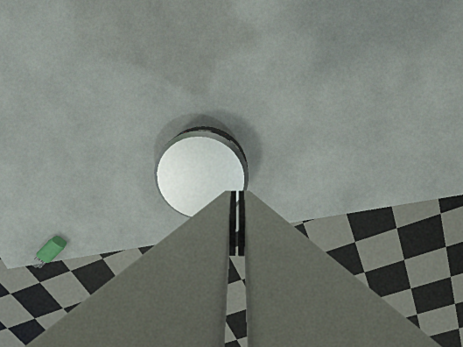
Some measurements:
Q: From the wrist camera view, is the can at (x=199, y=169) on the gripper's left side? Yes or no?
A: yes
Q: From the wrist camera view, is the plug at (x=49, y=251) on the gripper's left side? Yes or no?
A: yes
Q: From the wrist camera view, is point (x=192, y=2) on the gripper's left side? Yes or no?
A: yes
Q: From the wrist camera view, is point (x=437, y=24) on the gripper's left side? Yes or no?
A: no
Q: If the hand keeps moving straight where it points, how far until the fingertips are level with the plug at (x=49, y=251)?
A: 12.2 cm
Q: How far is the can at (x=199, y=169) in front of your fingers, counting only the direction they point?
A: 9.9 cm
